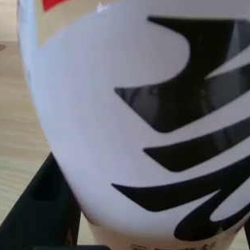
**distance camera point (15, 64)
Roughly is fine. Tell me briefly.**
420 millimeters, roughly.

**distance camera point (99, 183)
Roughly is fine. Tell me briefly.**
68 millimeters, roughly.

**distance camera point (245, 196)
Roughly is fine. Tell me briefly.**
68 millimeters, roughly.

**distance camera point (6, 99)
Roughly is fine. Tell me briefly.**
333 millimeters, roughly.

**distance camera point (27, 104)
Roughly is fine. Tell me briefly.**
315 millimeters, roughly.

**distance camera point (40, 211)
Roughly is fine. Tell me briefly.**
77 millimeters, roughly.

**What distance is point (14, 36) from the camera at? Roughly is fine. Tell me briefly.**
The depth is 501 millimeters.

